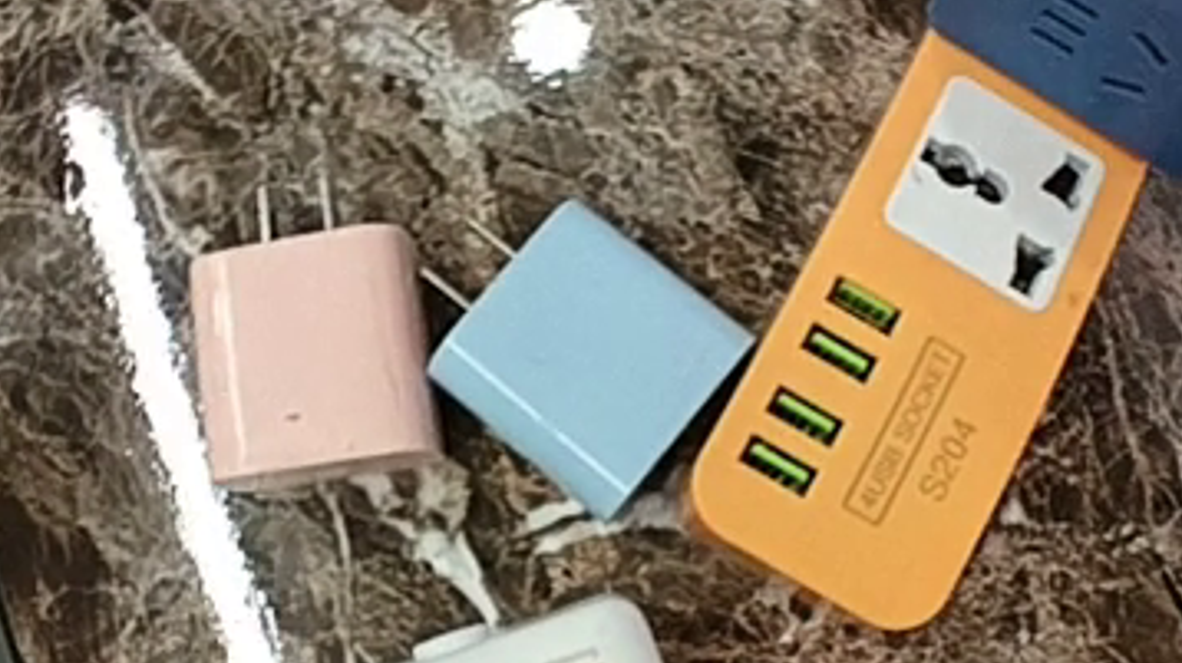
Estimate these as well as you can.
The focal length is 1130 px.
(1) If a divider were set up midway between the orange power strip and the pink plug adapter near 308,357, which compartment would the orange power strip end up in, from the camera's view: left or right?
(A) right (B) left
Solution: (A) right
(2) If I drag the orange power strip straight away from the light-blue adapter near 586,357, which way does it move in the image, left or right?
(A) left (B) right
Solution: (B) right
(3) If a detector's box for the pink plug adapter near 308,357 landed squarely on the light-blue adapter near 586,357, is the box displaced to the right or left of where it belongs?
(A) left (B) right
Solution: (B) right
